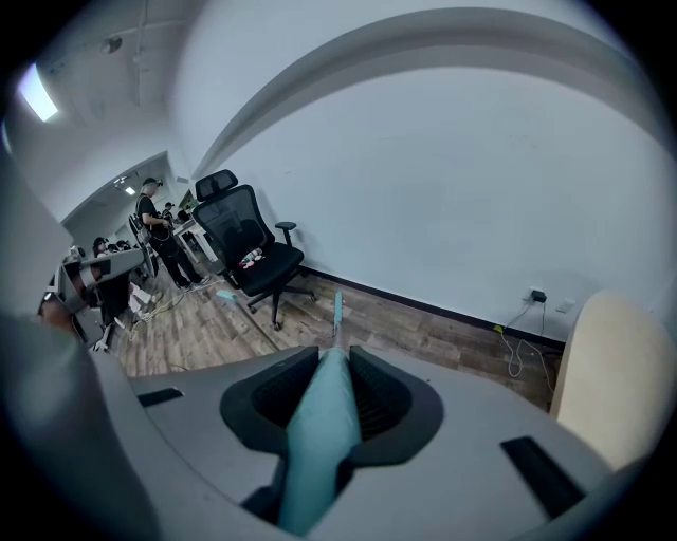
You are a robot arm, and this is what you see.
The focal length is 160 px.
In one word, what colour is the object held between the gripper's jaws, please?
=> Teal
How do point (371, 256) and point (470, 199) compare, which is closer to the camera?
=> point (470, 199)
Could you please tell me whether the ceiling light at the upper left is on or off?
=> It is on
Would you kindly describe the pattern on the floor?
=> Wood-grain planks
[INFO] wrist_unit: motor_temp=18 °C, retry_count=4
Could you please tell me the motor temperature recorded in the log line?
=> 18 °C
